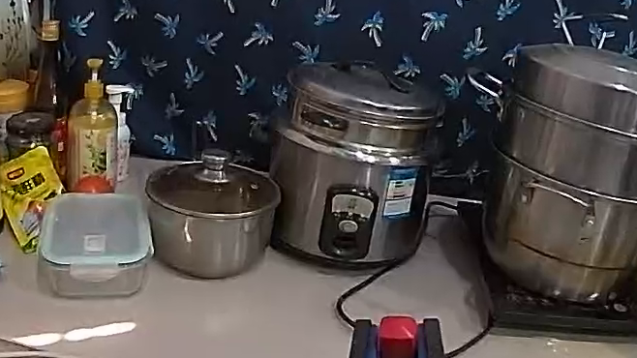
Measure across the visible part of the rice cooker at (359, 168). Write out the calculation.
Actual span: about 22.8 cm
Opposite edges: (271, 155), (430, 179)
Apparent span = sqrt((430 - 271)^2 + (179 - 155)^2) = 161 px
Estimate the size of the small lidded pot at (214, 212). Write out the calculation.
Actual span: about 17.4 cm
Opposite edges: (205, 151), (226, 278)
Apparent span = sqrt((226 - 205)^2 + (278 - 151)^2) = 129 px
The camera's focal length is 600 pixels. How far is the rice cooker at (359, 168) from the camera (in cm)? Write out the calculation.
Depth = focal length * actual span / apparent span = 600 * 22.8 / 161 = 85.0 cm
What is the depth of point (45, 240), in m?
0.641
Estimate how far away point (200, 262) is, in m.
0.758
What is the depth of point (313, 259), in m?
0.839
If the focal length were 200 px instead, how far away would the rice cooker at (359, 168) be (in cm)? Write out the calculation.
Depth = focal length * actual span / apparent span = 200 * 22.8 / 161 = 28.3 cm
